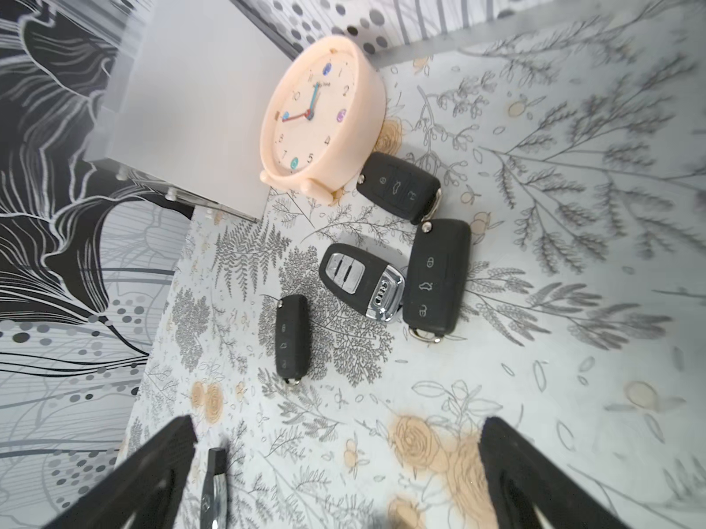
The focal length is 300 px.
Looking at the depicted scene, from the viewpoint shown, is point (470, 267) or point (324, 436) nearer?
point (470, 267)

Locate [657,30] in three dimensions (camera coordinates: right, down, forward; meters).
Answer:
(0.146, -0.105, 0.152)

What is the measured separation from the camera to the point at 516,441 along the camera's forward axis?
83 mm

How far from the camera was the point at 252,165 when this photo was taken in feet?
1.03

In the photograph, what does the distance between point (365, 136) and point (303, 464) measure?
0.805 ft

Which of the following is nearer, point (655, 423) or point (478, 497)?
point (655, 423)

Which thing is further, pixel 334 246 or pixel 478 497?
pixel 334 246

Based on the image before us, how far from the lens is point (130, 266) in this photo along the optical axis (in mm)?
469

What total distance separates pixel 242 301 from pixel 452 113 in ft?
0.86

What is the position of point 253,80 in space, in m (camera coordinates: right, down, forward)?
(-0.103, -0.176, 0.299)

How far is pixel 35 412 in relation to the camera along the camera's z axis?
16.66 inches

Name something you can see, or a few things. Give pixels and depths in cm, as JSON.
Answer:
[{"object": "lone key", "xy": [292, 337], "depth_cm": 23.9}, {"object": "clock", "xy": [315, 115], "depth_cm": 26.2}]

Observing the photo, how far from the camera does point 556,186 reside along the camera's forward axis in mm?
164

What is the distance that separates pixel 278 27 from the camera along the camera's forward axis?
0.31m

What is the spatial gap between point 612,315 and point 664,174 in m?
0.06

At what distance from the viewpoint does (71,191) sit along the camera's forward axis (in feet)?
1.30

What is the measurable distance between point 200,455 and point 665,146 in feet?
1.41

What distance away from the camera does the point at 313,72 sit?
27.5cm
